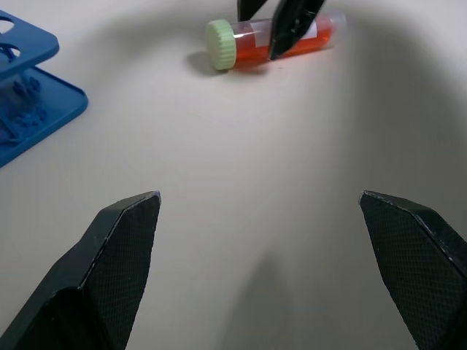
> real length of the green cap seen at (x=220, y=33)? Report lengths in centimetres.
~3.4 centimetres
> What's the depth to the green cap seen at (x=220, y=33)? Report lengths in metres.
~0.201 metres
